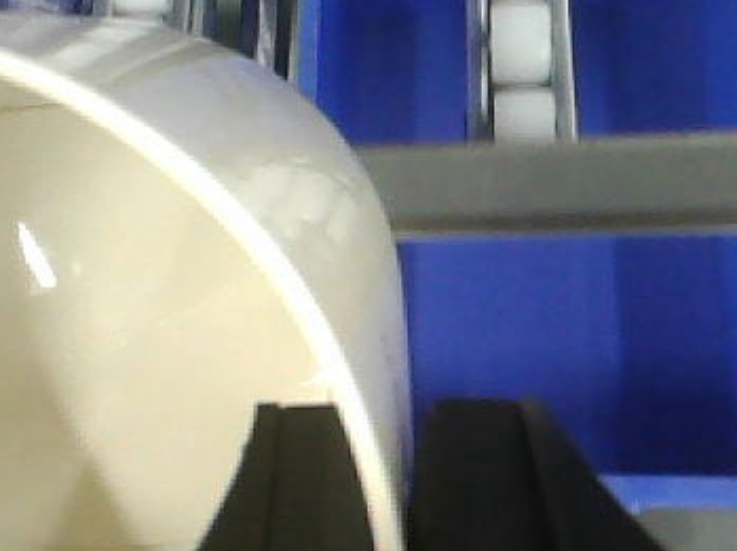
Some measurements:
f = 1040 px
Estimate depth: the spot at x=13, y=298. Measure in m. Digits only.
0.169
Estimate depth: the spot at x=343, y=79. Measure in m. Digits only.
0.840
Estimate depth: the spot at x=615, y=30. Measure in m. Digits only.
0.895
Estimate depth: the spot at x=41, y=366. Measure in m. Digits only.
0.173
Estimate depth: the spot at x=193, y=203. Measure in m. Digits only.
0.157
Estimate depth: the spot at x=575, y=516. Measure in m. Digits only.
0.088
